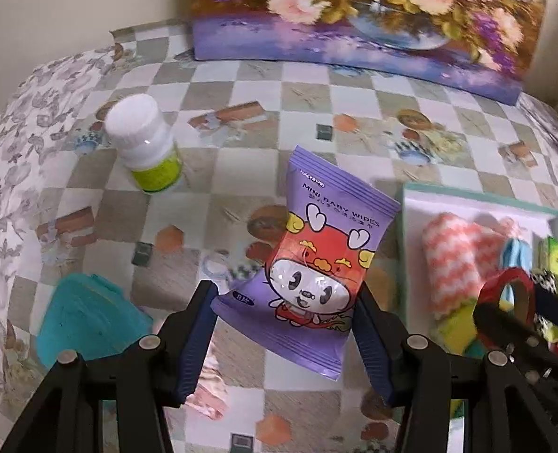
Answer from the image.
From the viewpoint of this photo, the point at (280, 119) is 13.1 in away.
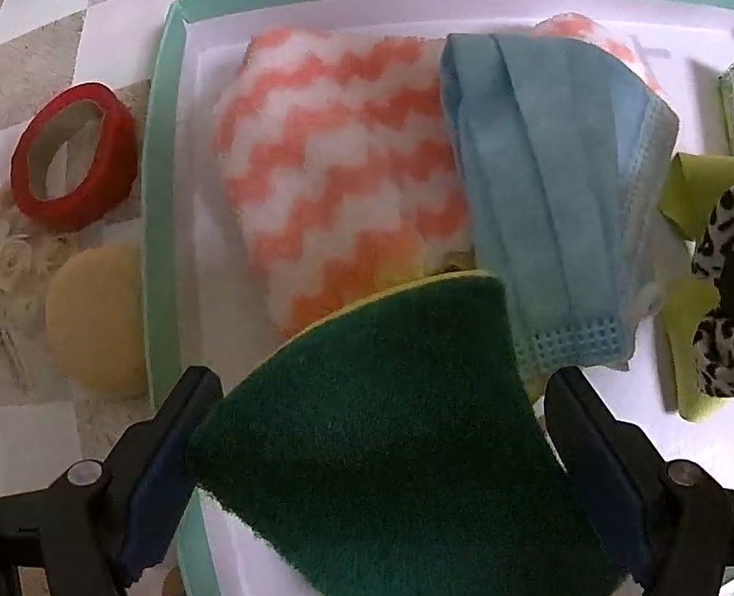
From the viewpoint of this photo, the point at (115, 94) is 6.7 in away.
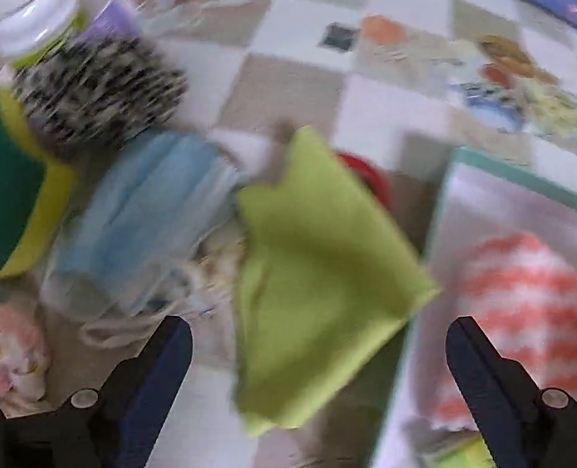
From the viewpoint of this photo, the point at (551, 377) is 5.1 in away.
